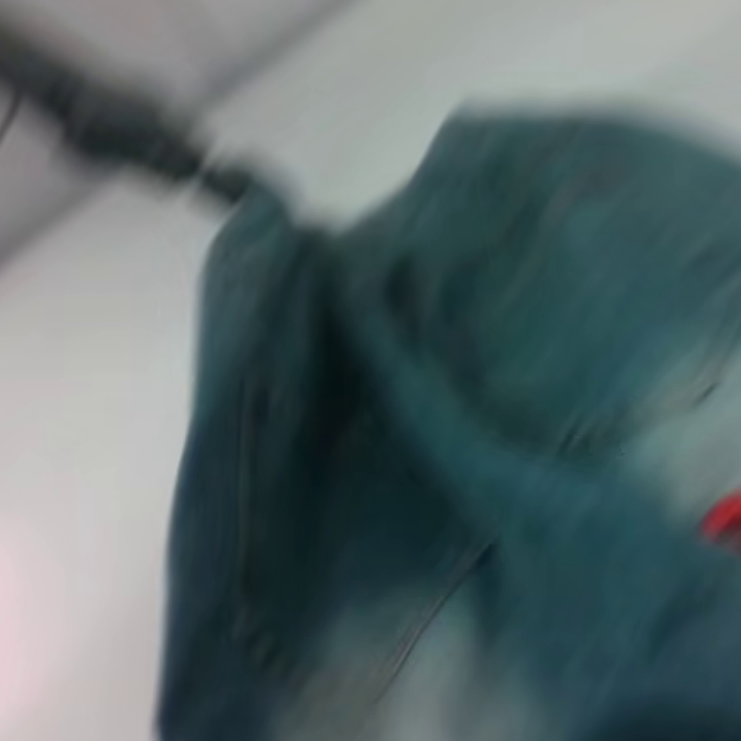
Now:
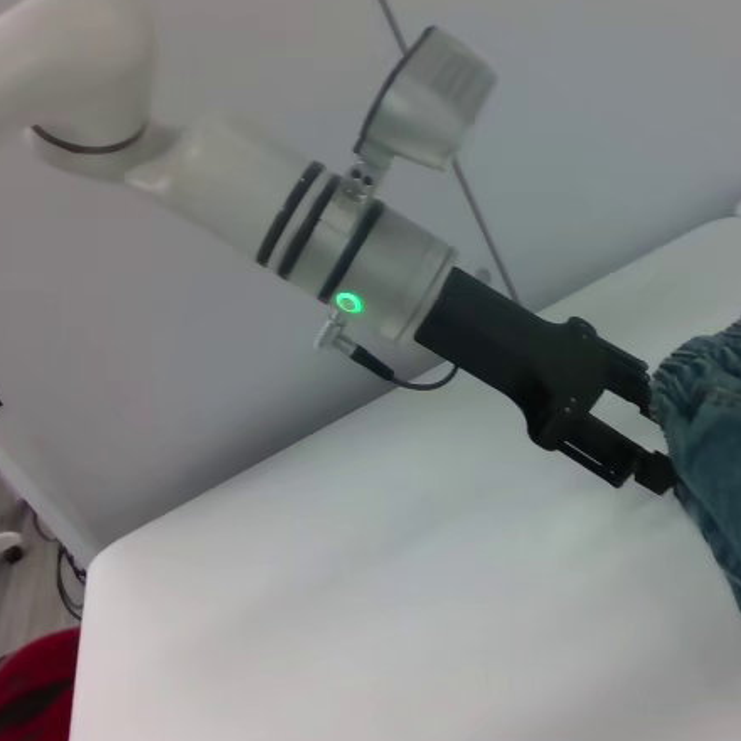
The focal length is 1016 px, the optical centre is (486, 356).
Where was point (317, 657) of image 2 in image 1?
[42, 500]
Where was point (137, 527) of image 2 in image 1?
out of view
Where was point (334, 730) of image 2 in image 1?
[65, 558]
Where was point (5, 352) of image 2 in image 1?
out of view
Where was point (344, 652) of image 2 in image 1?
[67, 490]
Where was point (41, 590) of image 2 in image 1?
out of view
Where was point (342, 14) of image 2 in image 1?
out of view
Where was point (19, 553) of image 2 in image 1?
out of view
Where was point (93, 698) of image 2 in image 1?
out of view
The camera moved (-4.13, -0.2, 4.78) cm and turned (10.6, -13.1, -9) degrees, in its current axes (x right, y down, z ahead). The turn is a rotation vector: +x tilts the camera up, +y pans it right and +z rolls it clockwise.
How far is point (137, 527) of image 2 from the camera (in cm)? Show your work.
Match in image 1: out of view, so can't triangulate
Depth ≈ 85.2 cm
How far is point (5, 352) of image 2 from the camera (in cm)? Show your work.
Match in image 1: out of view, so can't triangulate
Depth ≈ 77.6 cm
